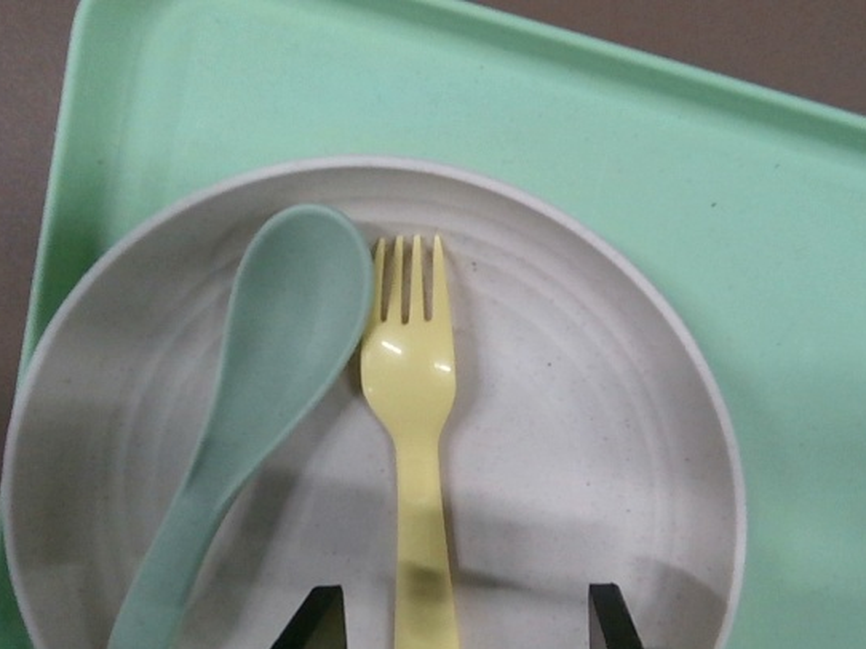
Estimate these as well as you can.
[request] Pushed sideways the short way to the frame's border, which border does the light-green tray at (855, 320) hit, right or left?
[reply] Right.
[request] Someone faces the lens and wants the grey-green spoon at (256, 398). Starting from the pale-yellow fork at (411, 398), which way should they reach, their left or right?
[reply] Right.
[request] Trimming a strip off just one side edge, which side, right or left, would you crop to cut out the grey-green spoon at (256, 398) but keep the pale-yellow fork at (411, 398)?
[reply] Left.
